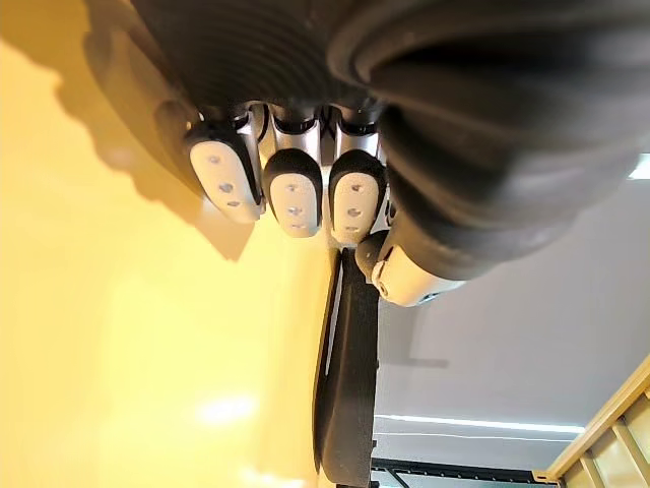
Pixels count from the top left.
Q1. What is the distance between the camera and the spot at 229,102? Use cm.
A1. 7.6 cm

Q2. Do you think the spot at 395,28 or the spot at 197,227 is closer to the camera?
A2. the spot at 395,28

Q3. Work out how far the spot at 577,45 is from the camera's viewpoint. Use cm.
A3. 4.0 cm

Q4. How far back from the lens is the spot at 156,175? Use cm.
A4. 9.0 cm

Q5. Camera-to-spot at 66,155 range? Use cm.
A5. 6.6 cm

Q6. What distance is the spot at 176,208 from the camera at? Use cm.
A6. 9.8 cm

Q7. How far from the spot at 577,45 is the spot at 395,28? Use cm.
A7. 2.4 cm

